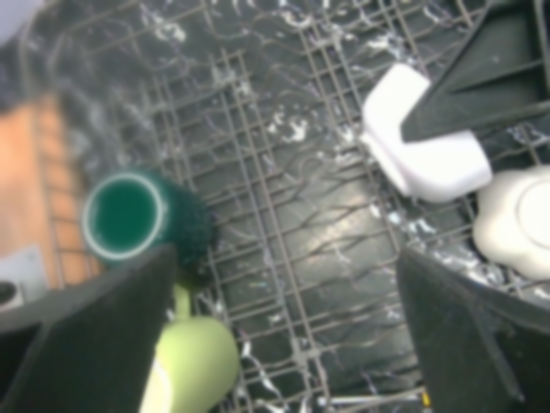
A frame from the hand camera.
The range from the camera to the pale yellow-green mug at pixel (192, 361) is 27.1 cm.
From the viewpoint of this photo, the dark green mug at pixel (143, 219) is 29.5 cm away.
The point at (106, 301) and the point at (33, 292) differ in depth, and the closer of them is the point at (106, 301).
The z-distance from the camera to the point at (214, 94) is 41.1 cm.
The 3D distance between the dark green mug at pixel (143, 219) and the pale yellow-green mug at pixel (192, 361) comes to 11.3 cm.
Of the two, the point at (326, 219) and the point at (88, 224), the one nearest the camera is the point at (88, 224).
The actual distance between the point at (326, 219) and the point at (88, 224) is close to 20.7 cm.
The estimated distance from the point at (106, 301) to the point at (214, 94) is 35.0 cm.
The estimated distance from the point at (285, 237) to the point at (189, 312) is 11.3 cm.
